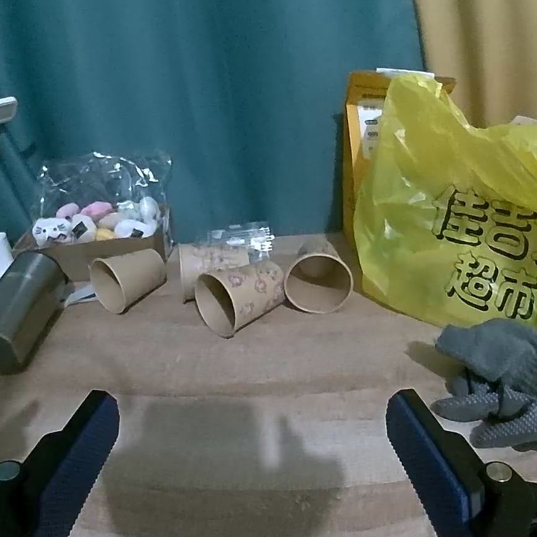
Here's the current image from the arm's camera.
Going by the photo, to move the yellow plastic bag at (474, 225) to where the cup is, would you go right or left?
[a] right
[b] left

[b] left

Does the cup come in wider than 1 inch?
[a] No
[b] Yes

[b] Yes

